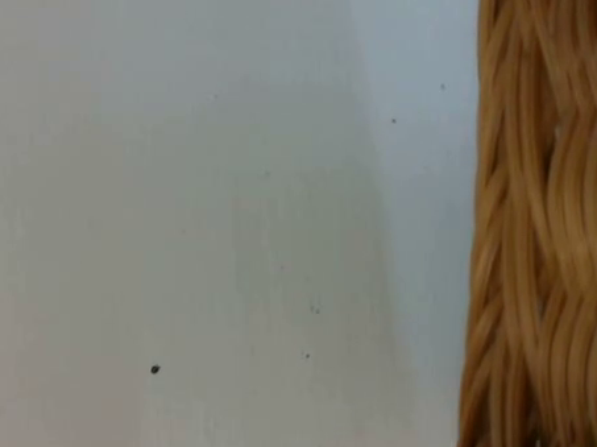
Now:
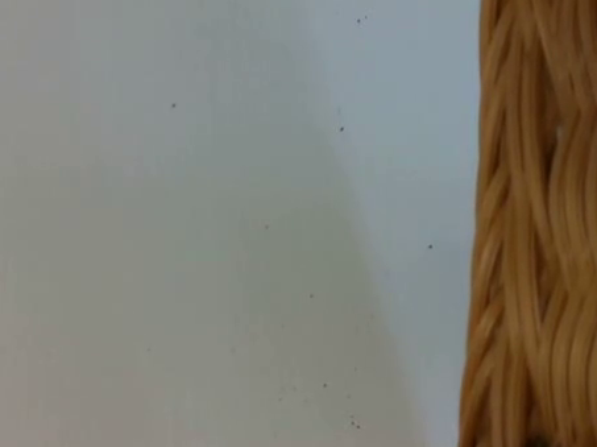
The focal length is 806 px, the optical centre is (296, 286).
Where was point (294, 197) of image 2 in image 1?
[250, 67]
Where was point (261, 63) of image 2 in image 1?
out of view
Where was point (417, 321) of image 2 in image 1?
[382, 202]
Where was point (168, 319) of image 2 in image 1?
[115, 199]
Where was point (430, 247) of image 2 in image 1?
[396, 123]
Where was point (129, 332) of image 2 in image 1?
[73, 212]
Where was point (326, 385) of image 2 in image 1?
[286, 269]
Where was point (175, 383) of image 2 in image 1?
[126, 266]
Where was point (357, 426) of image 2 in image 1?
[319, 311]
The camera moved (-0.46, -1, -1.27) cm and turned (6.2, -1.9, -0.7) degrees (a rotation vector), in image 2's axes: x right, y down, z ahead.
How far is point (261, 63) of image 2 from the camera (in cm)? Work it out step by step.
Same point in image 1: out of view, so can't triangulate
Estimated depth ≈ 26.5 cm
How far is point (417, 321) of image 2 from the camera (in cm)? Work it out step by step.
Same point in image 1: (382, 202)
Lens distortion: small
With the camera's turn undone = (382, 202) rotated by (-6.2, 1.9, 0.7) degrees = (409, 291)
Shift in y = 291 - 321 = -30 px
Pixels from centre = 291 - 286 = 5 px
Depth = (focal length * move down - pixels from centre * move ahead) / shift = (806 * (-1) - 5 * (-1.27)) / (-30) = (-806 - (-6.35)) / (-30) = -799.65 / (-30) = 26.7 cm
